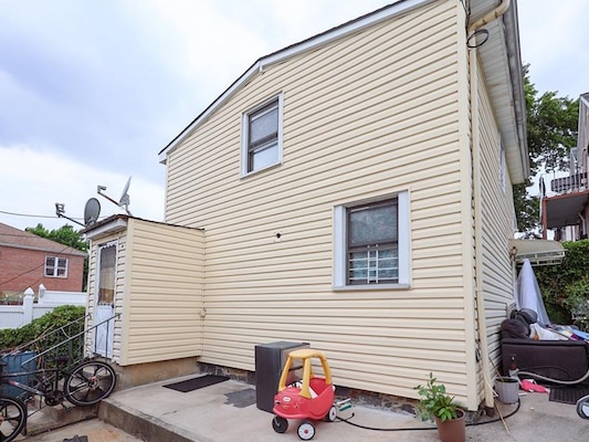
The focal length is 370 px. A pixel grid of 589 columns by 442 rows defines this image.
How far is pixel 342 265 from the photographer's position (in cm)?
539

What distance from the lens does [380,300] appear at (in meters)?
4.87

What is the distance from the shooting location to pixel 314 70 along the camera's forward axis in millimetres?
6331

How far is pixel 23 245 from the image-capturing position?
22.5 m

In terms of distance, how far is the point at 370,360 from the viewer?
4848mm

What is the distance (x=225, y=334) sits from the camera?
7.06 metres

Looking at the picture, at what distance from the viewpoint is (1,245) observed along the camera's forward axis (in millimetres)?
21634

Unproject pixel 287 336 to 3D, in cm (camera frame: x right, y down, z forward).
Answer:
(-10, 184, 595)

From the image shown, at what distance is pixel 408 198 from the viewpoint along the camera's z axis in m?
4.81

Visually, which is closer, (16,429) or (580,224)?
(16,429)

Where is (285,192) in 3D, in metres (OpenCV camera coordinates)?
(-0.15, -0.48, 6.36)

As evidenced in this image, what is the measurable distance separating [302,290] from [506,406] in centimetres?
303

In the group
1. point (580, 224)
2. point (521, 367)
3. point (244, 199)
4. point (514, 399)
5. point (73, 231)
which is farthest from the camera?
point (73, 231)

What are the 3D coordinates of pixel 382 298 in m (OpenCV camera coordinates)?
(1.15, 1.02, 4.85)

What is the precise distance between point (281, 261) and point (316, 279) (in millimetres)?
827

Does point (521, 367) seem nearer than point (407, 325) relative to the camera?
No

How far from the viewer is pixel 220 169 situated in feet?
25.9

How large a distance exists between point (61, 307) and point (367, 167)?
8799 mm

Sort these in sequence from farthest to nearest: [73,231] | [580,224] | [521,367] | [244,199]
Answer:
[73,231] → [580,224] → [244,199] → [521,367]

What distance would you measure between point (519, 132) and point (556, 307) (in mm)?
6328

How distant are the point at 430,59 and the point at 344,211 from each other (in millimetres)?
2345

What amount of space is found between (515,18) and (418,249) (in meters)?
3.46

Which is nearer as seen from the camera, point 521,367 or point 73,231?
point 521,367
